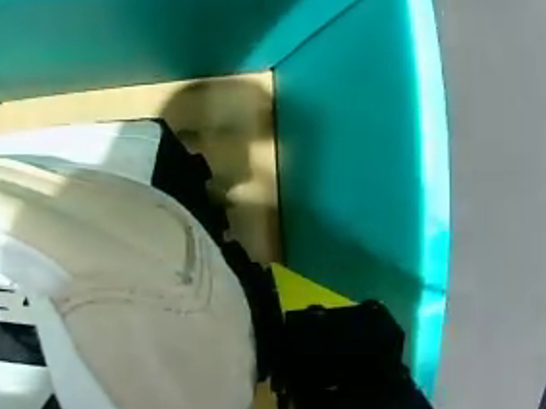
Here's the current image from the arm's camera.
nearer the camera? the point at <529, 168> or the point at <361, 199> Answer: The point at <361, 199>
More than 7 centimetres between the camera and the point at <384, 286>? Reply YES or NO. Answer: YES
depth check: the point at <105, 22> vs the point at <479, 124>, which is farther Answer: The point at <479, 124>
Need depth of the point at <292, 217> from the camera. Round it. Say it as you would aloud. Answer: Twenty centimetres
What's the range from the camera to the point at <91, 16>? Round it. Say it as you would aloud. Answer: Eight centimetres
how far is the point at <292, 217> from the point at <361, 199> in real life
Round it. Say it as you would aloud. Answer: Eight centimetres
